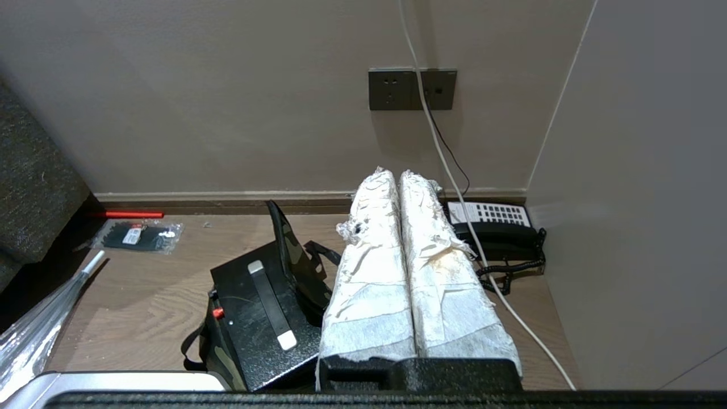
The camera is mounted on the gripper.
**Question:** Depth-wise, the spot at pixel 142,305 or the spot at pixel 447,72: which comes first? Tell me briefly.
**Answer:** Closer: the spot at pixel 447,72

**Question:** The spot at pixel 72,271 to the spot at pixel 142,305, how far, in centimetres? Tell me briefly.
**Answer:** Estimated: 23.7cm.

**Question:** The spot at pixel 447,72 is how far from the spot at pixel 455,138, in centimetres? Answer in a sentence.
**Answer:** The distance is about 16.7cm.

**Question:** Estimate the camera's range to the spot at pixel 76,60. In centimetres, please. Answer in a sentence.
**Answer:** I'd estimate 72.9cm.

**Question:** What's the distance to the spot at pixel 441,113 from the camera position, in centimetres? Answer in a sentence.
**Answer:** I'd say 79.6cm.

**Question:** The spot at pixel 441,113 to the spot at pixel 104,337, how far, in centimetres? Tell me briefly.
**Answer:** About 87.7cm apart.

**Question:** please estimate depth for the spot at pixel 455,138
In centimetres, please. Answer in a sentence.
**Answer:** The spot at pixel 455,138 sits about 84.3cm away.

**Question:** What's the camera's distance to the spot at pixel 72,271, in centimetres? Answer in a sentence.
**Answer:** That's 90.7cm.

